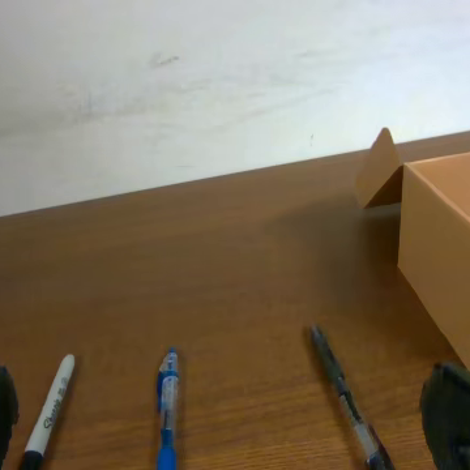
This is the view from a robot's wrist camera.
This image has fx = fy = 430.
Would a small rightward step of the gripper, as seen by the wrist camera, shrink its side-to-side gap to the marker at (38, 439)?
No.
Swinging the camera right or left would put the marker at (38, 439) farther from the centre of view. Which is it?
Right.
